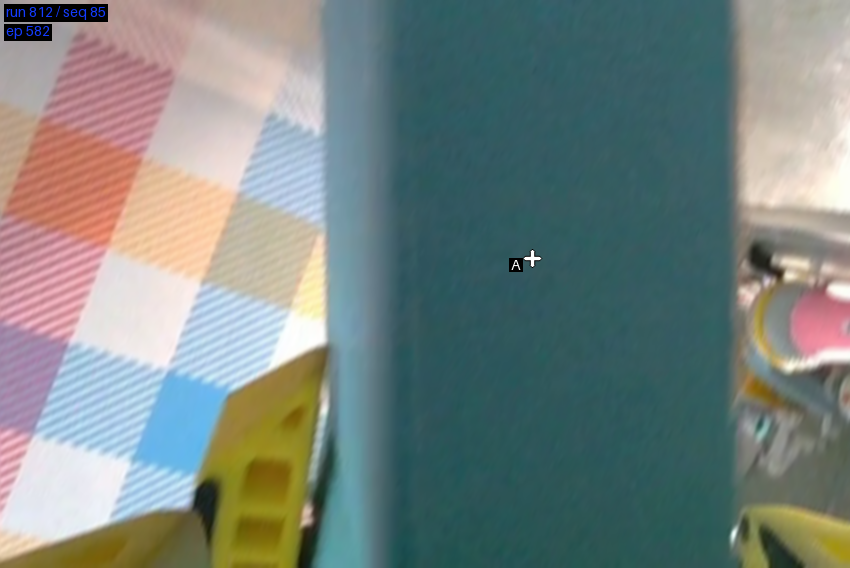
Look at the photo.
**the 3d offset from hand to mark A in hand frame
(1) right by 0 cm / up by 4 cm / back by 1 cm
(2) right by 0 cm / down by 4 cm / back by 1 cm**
1

